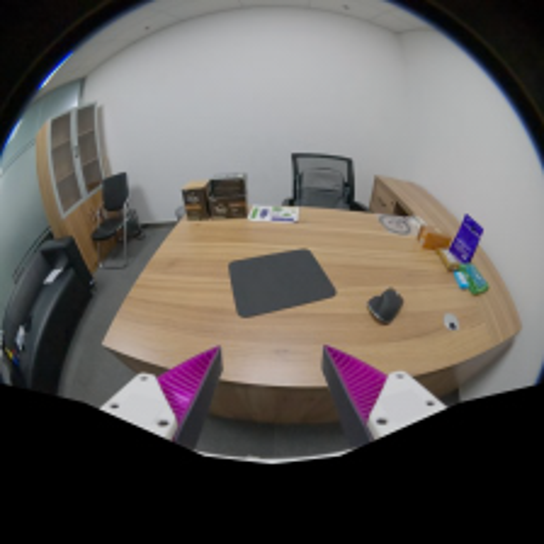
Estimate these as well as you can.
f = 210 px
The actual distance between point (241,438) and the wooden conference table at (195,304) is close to 33in.
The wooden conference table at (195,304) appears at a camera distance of 20in.
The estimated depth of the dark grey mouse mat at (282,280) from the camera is 22in.
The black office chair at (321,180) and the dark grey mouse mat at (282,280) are 35in apart.
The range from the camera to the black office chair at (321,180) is 47in.
